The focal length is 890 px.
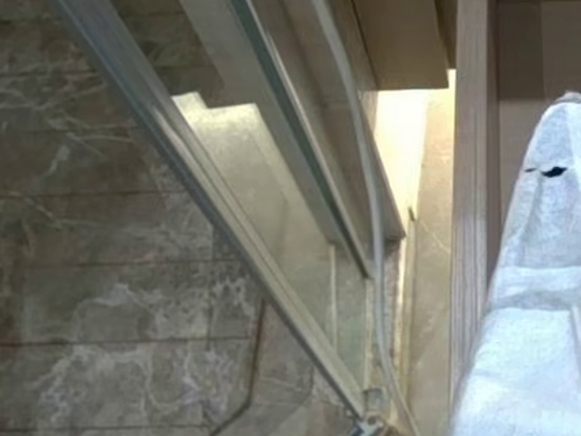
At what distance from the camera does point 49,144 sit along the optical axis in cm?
95.9

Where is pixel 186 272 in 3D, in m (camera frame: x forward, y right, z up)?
(0.853, -0.087, -0.049)

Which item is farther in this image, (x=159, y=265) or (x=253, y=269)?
(x=159, y=265)

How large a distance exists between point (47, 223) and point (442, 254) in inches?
14.61

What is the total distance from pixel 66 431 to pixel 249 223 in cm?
38.0

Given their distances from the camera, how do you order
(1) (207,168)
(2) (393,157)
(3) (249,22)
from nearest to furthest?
(1) (207,168)
(3) (249,22)
(2) (393,157)

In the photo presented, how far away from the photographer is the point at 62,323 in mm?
853

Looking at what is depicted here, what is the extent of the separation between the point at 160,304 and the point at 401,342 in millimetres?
217

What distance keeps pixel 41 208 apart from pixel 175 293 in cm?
16.9

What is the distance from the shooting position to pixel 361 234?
75.0cm

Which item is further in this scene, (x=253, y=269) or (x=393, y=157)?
(x=393, y=157)

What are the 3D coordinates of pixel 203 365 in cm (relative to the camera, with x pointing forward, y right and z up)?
(80.5, -6.8, -12.6)

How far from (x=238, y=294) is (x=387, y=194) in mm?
176

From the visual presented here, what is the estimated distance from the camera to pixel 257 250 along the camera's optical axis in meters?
0.499

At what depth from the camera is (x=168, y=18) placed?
1.380 feet

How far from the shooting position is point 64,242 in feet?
2.939

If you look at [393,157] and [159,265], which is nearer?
[393,157]

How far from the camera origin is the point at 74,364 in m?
0.830

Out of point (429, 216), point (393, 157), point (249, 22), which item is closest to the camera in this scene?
point (249, 22)

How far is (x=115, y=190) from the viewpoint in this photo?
914 mm

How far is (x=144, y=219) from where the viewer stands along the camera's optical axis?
0.890 metres

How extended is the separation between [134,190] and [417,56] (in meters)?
0.357

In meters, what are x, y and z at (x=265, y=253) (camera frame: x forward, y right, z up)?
(0.517, -0.011, -0.020)
